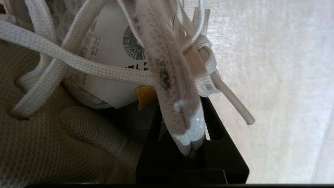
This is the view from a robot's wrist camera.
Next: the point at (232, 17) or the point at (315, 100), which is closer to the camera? the point at (232, 17)
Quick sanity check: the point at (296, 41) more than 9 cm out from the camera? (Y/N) Y
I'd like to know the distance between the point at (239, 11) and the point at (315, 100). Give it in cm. 15.7 cm
